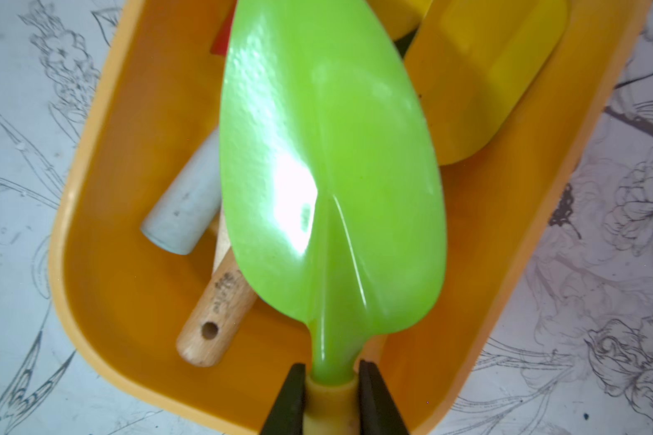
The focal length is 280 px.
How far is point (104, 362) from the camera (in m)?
0.105
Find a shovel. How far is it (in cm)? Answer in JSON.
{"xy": [329, 148], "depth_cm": 7.3}
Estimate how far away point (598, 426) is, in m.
0.197
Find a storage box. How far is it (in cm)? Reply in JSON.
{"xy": [122, 303], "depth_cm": 12.1}
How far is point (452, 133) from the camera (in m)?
0.135
